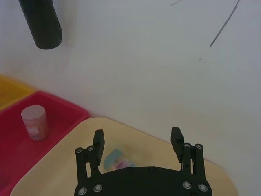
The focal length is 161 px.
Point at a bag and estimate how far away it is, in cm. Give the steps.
Position in the image: (41, 21)
Edge pixels: (28, 27), (56, 16)
Size in pixels = √((56 - 28)² + (27 - 16)²) = 30 px
True size ≈ 5.1 cm
Distance = focal length · true size / size in pixels = 161 · 5.1 / 30 = 27.4 cm
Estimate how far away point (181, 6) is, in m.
0.23
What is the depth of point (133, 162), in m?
0.39
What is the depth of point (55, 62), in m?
0.40
